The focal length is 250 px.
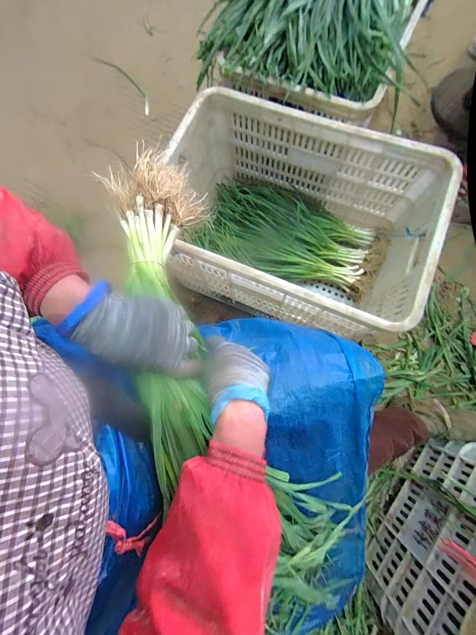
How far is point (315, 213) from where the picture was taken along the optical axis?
809 mm

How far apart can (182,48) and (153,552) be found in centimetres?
158.1

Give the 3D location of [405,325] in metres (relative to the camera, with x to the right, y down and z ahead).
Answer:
(0.303, 0.014, 0.449)

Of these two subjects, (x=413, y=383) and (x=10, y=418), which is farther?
(x=413, y=383)

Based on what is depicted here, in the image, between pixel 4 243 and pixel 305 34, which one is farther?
pixel 305 34

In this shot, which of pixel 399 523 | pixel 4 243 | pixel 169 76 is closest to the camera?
pixel 4 243

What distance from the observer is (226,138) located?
724 mm

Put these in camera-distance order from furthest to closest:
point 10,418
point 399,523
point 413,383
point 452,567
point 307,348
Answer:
point 413,383
point 399,523
point 452,567
point 307,348
point 10,418

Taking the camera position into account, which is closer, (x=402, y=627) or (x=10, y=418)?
(x=10, y=418)

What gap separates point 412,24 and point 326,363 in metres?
0.957

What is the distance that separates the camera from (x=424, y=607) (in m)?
0.445

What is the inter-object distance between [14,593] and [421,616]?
656 millimetres

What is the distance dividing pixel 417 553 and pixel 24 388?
0.740 m

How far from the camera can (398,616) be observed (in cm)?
45.8

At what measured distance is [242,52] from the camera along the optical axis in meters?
0.639

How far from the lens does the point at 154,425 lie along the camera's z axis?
0.263 m

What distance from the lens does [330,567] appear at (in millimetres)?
462

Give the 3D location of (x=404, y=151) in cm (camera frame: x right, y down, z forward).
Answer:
(37.0, -36.9, 55.2)

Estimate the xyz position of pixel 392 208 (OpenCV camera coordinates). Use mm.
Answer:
(440, -309, 708)

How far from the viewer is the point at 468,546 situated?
1.413 feet

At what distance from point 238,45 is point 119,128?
69.9 cm

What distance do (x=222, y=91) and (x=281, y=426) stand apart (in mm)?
770

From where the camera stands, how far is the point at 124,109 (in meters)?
1.060
